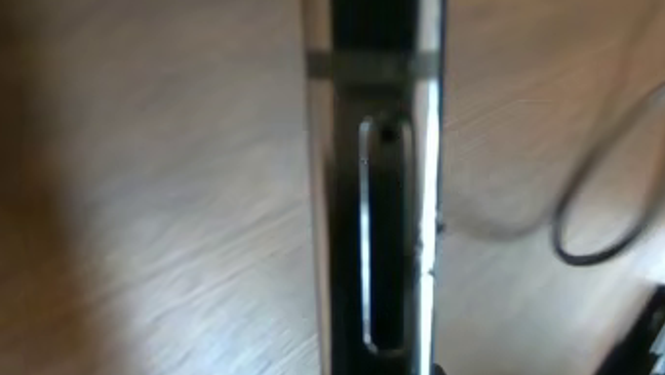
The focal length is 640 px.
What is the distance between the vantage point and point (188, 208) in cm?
15.2

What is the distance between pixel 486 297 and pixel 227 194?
0.159m

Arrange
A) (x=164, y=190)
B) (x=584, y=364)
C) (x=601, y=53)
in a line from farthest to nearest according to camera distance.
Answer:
(x=584, y=364) > (x=601, y=53) > (x=164, y=190)

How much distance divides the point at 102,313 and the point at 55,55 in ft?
0.179

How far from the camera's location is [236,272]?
0.166 m

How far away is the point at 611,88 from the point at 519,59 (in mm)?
121

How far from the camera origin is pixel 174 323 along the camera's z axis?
155 mm

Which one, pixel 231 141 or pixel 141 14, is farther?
pixel 231 141

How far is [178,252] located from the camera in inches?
6.00

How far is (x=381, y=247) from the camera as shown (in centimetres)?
6.0

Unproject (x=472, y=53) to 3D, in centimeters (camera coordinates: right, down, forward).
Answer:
(5.2, -5.0, 23.0)

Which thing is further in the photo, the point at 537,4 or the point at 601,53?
the point at 601,53

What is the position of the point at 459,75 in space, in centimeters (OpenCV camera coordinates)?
(4.6, -4.1, 22.5)

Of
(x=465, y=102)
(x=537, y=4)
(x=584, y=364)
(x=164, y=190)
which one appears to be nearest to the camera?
(x=164, y=190)

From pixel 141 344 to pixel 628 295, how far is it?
1.351 feet

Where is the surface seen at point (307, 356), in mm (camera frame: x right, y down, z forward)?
(-7, 51, 193)

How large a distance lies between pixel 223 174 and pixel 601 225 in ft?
0.973

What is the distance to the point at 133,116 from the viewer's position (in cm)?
13.7

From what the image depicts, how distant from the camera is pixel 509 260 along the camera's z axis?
28.8 centimetres

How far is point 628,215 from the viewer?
0.421 m

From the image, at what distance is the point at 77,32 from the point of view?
126 mm

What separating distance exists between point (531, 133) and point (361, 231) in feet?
0.779

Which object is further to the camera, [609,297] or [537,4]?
[609,297]
